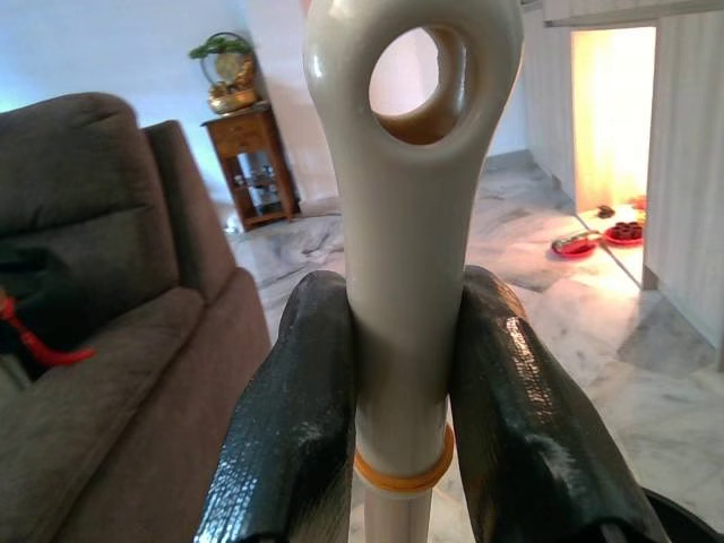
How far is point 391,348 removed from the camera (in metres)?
0.08

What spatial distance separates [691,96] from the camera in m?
1.09

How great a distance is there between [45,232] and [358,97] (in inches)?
40.43

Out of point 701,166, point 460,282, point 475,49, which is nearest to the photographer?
point 475,49

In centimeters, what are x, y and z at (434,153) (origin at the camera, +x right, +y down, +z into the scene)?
(0.9, -1.6, 6.3)

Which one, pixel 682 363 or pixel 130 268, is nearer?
pixel 130 268

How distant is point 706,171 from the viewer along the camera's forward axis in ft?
3.54

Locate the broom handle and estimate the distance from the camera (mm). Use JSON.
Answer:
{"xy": [402, 226], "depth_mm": 69}

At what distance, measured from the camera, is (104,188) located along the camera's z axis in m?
0.88

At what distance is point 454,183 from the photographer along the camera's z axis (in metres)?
0.07

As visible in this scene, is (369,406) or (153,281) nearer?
(369,406)

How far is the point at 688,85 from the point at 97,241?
135.5cm

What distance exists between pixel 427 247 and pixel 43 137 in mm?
1015

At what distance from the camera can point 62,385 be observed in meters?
0.81

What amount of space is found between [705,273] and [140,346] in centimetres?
130.6

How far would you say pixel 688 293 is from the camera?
1.25 metres

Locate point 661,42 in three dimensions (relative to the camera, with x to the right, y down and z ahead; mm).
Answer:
(766, -594, 1202)

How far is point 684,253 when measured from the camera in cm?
123.8
